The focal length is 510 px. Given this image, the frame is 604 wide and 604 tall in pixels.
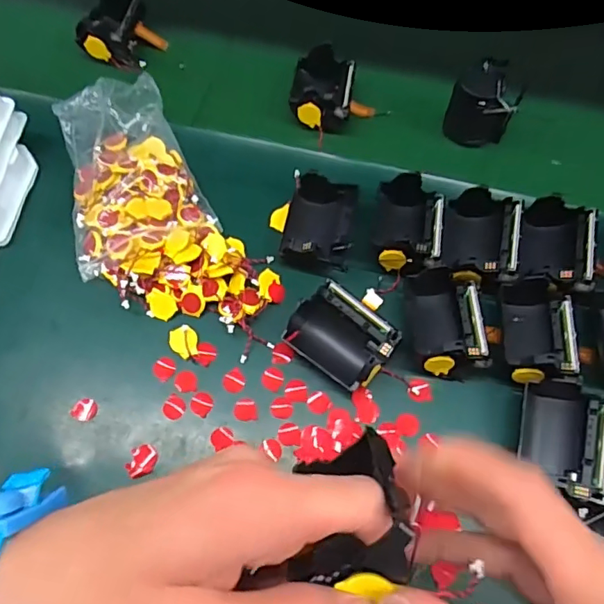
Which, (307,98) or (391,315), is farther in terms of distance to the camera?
(307,98)

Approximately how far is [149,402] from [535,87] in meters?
0.486

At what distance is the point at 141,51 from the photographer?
1.659 feet

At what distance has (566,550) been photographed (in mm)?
158

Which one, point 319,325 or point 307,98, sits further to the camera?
point 307,98

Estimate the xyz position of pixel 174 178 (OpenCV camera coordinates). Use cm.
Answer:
(-10.3, -10.0, 41.2)

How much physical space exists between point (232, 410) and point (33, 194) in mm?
255

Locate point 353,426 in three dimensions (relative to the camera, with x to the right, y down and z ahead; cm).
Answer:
(3.5, 8.7, 35.4)

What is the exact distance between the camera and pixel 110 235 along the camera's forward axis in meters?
0.389

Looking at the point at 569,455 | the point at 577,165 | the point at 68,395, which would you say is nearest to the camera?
the point at 569,455

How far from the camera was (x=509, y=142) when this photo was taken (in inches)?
18.98

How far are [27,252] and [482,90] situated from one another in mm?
393

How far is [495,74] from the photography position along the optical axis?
41.4 cm

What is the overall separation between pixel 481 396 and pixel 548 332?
0.221 feet

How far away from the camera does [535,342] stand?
0.366 metres

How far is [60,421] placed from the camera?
35.7 cm

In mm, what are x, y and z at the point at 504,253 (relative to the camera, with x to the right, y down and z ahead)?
(152, -36, 383)

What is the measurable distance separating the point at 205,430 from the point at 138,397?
0.057 metres

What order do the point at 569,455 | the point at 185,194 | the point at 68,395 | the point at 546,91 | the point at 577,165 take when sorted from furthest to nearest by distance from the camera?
the point at 546,91 > the point at 577,165 > the point at 185,194 > the point at 68,395 > the point at 569,455

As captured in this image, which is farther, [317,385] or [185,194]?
[185,194]

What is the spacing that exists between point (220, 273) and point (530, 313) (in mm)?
233

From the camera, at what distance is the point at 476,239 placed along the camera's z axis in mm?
396

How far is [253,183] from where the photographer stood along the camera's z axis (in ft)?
1.459
